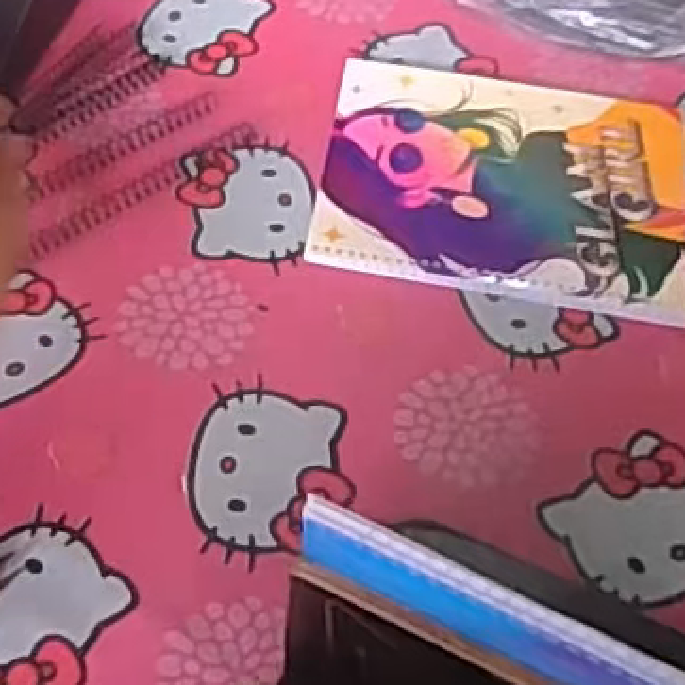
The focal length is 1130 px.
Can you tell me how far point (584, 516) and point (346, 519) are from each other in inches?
8.10

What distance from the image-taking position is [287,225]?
1.983 feet

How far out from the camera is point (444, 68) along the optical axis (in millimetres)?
676

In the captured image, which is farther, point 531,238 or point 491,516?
point 531,238

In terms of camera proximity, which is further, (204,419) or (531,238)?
(531,238)

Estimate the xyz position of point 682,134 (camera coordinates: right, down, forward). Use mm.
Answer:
(195, -119, 651)

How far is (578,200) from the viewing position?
61.7cm

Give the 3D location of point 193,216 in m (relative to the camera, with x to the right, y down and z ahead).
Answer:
(-0.081, -0.068, 0.605)

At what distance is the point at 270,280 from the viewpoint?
0.585m

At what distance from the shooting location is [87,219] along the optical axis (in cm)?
59.5

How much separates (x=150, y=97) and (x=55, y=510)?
0.257m

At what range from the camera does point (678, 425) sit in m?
0.555

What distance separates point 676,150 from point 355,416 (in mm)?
252

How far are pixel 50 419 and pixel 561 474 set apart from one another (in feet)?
0.793

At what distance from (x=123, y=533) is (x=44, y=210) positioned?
0.187 m

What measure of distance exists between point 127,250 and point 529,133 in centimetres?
23.9

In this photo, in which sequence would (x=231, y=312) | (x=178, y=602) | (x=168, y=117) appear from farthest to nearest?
(x=168, y=117) → (x=231, y=312) → (x=178, y=602)

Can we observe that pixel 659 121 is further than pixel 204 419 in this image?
Yes

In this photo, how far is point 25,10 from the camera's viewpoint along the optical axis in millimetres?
623

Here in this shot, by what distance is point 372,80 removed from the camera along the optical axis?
25.82 inches

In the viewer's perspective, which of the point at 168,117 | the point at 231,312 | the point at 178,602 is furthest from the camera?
the point at 168,117

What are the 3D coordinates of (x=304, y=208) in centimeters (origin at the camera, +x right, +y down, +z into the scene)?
(-2.1, -7.3, 61.1)

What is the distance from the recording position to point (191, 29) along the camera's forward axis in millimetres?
681
